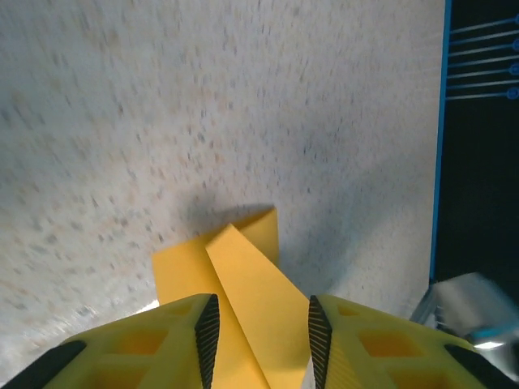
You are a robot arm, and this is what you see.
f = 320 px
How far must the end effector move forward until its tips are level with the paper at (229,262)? Approx. 0.076 meters.
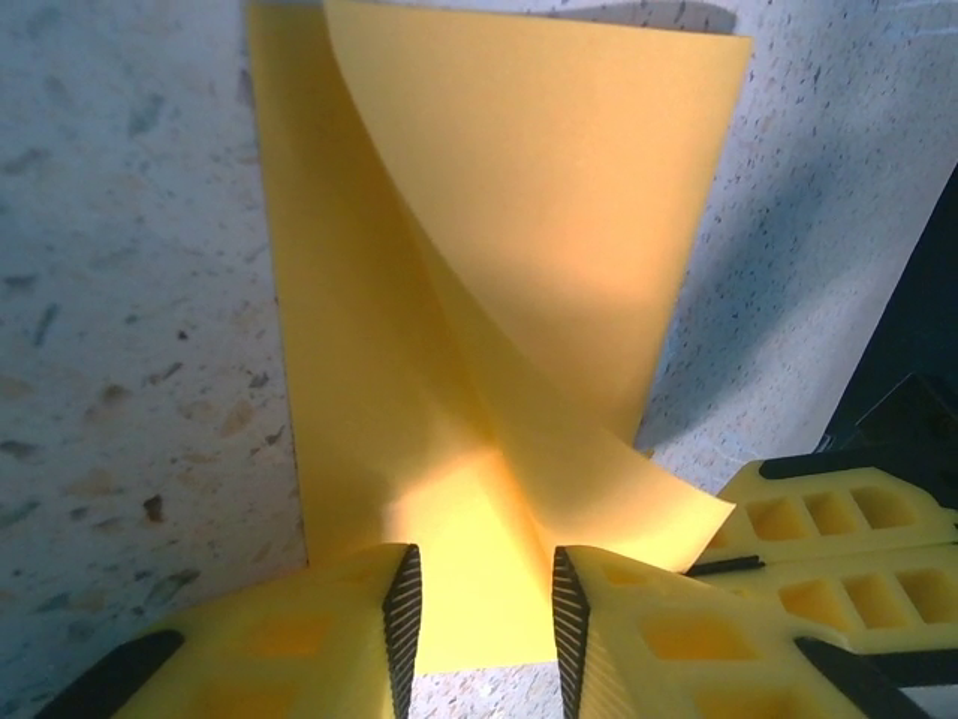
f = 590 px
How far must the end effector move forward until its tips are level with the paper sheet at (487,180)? Approx. 0.012 meters.
